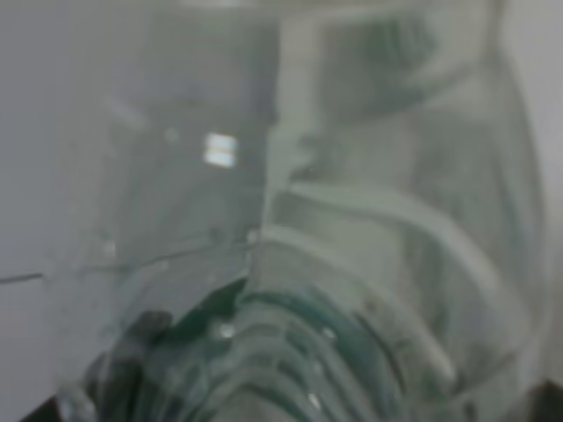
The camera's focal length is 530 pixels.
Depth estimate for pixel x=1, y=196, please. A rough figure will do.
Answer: ~32 centimeters
